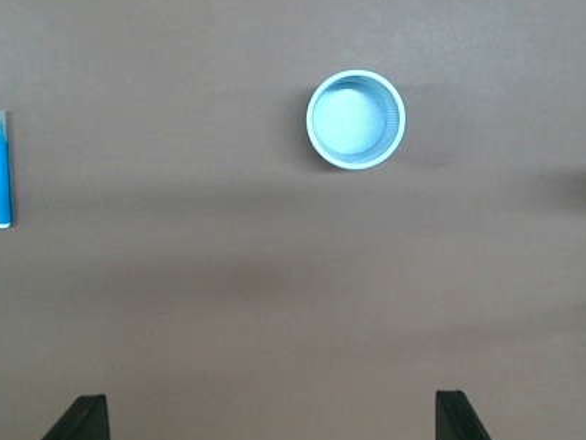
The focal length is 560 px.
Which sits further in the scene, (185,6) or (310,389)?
(310,389)

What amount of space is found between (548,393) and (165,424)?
17.86 inches

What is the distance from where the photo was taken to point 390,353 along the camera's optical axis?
0.643 meters

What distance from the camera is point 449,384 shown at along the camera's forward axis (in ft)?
2.116

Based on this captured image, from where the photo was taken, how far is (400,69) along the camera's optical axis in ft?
1.901

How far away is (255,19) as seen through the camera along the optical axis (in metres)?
0.580

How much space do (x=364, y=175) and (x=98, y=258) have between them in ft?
1.045

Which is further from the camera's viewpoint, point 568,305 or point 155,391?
point 155,391

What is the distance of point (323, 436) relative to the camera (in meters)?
0.669

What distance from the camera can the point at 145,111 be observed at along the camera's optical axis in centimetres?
60.7

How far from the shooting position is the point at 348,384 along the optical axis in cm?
65.4

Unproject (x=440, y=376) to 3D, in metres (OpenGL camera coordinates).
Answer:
(0.171, -0.181, -0.644)

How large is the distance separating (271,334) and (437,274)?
0.202 metres

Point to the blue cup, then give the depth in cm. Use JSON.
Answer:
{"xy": [357, 118], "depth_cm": 57.9}

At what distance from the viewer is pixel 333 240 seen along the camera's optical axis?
62.1 cm

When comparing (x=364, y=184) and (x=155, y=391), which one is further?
(x=155, y=391)

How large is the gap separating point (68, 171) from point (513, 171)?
49.3 cm

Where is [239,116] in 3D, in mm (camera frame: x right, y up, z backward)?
(-57, 112, -602)
